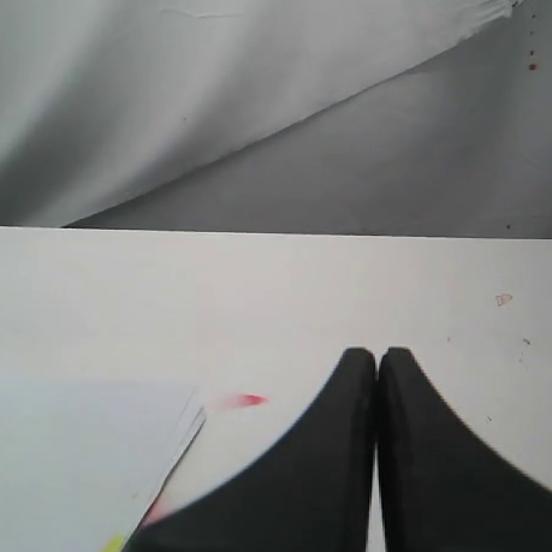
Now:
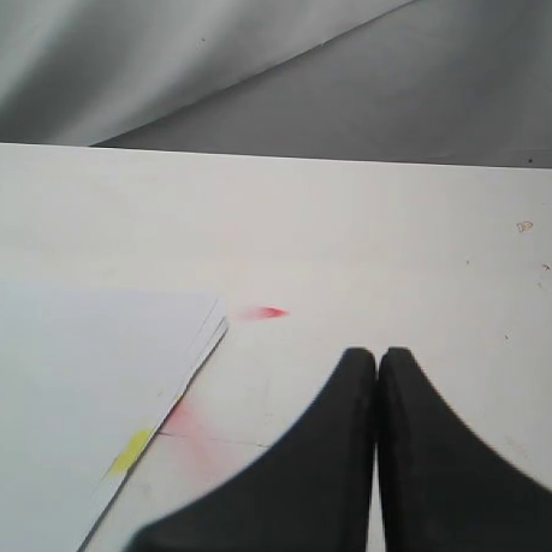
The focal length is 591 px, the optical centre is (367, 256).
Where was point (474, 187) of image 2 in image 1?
[453, 259]
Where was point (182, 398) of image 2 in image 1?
[157, 499]
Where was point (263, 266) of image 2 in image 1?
[244, 349]
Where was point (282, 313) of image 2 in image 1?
[261, 400]
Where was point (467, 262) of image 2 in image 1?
[448, 339]
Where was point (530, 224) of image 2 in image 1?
[510, 297]
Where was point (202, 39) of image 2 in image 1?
[185, 118]
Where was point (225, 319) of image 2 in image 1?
[203, 409]
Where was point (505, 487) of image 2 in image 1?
on the gripper
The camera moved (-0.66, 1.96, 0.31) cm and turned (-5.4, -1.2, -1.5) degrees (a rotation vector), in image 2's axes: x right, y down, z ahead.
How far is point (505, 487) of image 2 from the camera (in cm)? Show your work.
Same point in image 1: it moves with the camera, so can't triangulate
Estimated depth ≈ 6.7 cm
